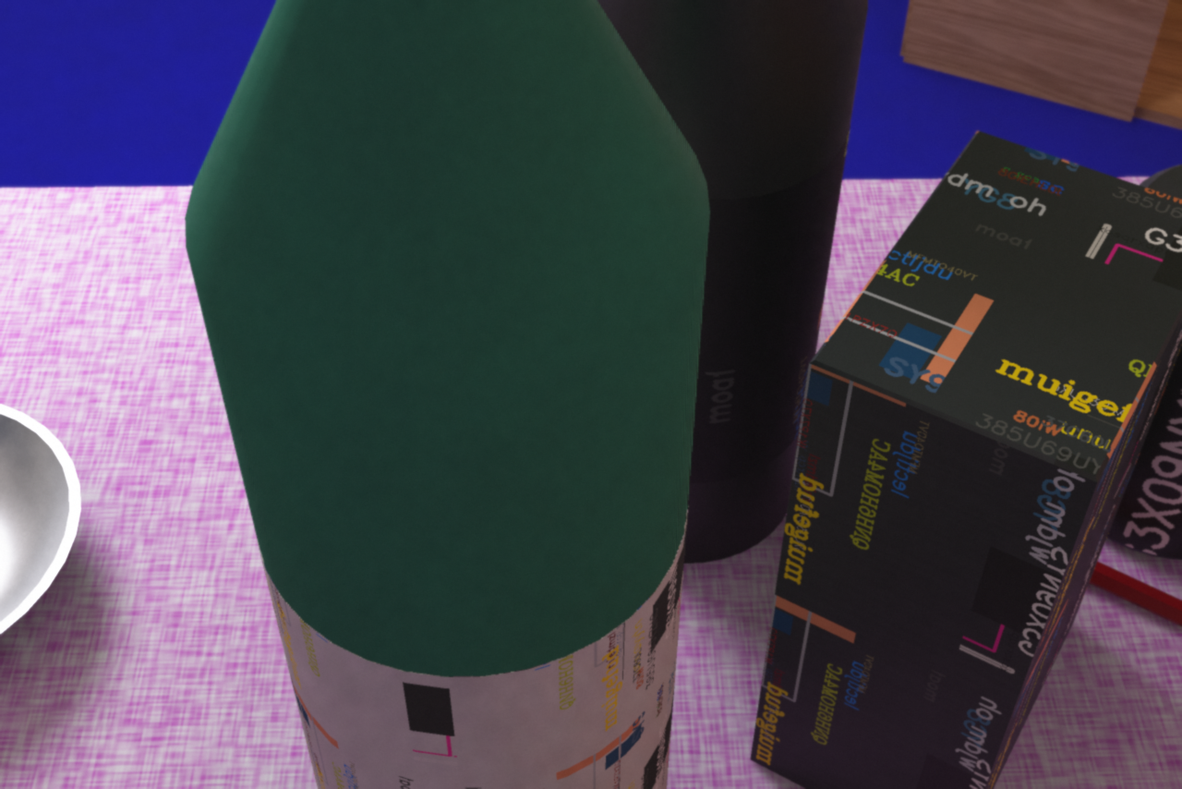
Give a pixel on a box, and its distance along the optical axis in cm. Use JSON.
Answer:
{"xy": [964, 469], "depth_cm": 32.9}

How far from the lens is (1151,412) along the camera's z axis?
0.398 meters

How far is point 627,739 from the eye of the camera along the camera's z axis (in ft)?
1.091

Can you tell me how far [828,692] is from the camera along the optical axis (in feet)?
1.342

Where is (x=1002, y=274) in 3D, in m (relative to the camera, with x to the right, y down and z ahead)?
(0.093, -0.027, 0.352)

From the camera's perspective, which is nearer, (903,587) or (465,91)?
(465,91)

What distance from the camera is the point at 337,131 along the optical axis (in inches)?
8.84

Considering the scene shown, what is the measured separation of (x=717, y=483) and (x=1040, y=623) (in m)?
0.143

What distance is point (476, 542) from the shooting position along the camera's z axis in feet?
0.858

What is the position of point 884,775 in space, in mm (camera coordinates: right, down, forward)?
(79, 102, 420)

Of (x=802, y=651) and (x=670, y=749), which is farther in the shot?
(x=670, y=749)

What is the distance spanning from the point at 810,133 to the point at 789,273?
46 millimetres

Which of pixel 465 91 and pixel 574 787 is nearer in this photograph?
pixel 465 91

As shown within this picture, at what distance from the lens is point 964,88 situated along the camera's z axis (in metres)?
1.751

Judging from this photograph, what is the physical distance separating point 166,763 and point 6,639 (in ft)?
0.234

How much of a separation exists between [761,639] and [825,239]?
131mm

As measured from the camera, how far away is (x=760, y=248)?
1.338ft

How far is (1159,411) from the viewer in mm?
460
